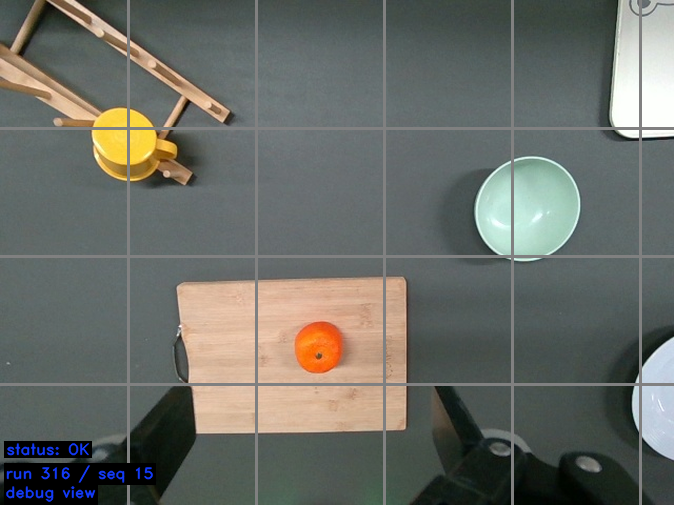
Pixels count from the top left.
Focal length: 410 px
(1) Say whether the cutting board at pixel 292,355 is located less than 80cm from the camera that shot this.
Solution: Yes.
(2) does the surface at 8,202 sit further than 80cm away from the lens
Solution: No.
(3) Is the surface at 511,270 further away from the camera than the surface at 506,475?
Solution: Yes.
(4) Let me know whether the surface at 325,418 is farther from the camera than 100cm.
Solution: No.
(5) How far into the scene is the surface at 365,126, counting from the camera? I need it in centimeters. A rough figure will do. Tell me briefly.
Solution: Maybe 55cm.
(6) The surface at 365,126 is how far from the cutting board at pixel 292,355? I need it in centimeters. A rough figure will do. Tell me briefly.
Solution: approx 34cm
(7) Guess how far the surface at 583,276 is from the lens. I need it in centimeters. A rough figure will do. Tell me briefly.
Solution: Roughly 58cm from the viewpoint.
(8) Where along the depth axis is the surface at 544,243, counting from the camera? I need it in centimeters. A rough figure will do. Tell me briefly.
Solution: 54cm or so.
